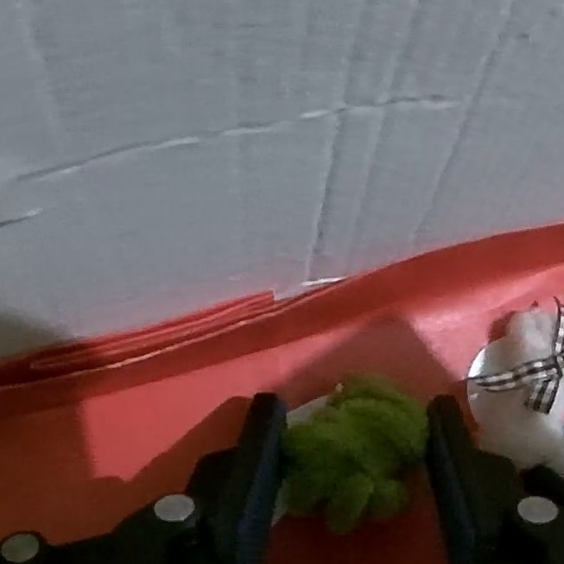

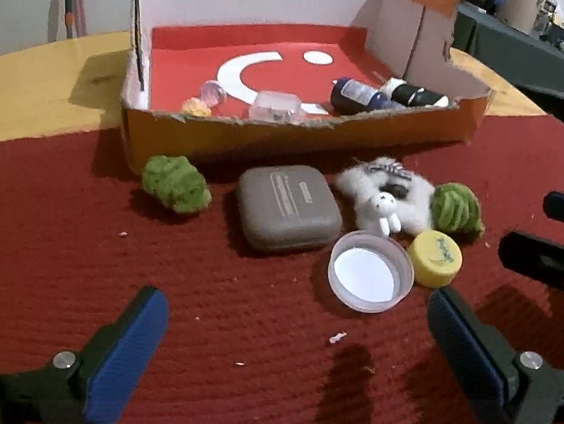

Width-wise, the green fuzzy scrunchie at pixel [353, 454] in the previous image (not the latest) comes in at 2.9 cm.
